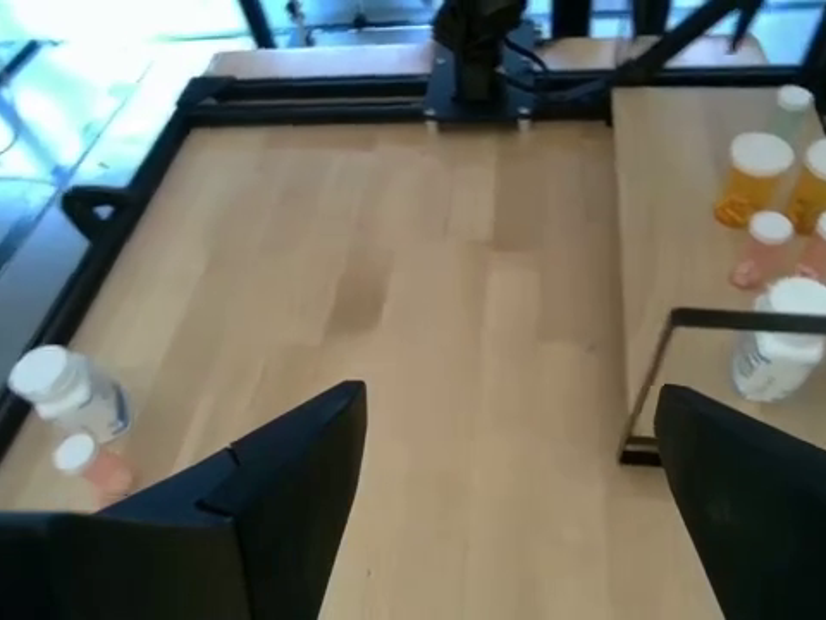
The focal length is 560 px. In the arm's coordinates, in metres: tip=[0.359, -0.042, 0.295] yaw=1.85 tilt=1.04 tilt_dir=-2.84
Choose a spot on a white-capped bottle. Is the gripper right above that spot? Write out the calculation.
White-capped bottle: at (57, 379)
Where the gripper would land: below the image
Error right in the image ≈ -0.309 m
Error up in the image ≈ 0.158 m
Image right, in the arm's axes = (cos(yaw), sin(yaw)) = (cos(1.85), sin(1.85)) = (-0.276, 0.961)
Image up, in the arm's axes = (-sin(yaw), cos(yaw)) = (-0.961, -0.276)
Move = error right × image right + error up × image up = -0.309 × (-0.276, 0.961) + 0.158 × (-0.961, -0.276) = (-0.067, -0.341) m
Target = tip + move = (0.359, -0.042) + (-0.067, -0.341) = (0.292, -0.383) m
Distance to move = √((-0.067)² + (-0.341)²) = 0.348 m
Lined up (within 0.02 m)? 0.348 ≥ 0.02, so no
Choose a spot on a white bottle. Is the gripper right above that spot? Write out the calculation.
White bottle: at (776, 359)
Where the gripper would land: below the image
Error right in the image ≈ 0.171 m
Error up in the image ≈ 0.139 m
Image right, in the arm's axes = (cos(yaw), sin(yaw)) = (cos(1.85), sin(1.85)) = (-0.276, 0.961)
Image up, in the arm's axes = (-sin(yaw), cos(yaw)) = (-0.961, -0.276)
Move = error right × image right + error up × image up = 0.171 × (-0.276, 0.961) + 0.139 × (-0.961, -0.276) = (-0.181, 0.126) m
Target = tip + move = (0.359, -0.042) + (-0.181, 0.126) = (0.178, 0.084) m
Distance to move = √((-0.181)² + 0.126²) = 0.221 m
Lined up (within 0.02 m)? 0.221 ≥ 0.02, so no
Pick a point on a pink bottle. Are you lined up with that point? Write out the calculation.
Pink bottle: at (770, 224)
Where the gripper would land: below the image
Error right in the image ≈ 0.197 m
Error up in the image ≈ 0.242 m
Image right, in the arm's axes = (cos(yaw), sin(yaw)) = (cos(1.85), sin(1.85)) = (-0.276, 0.961)
Image up, in the arm's axes = (-sin(yaw), cos(yaw)) = (-0.961, -0.276)
Move = error right × image right + error up × image up = 0.197 × (-0.276, 0.961) + 0.242 × (-0.961, -0.276) = (-0.287, 0.123) m
Target = tip + move = (0.359, -0.042) + (-0.287, 0.123) = (0.072, 0.081) m
Distance to move = √((-0.287)² + 0.123²) = 0.312 m
Lined up (within 0.02 m)? 0.312 ≥ 0.02, so no
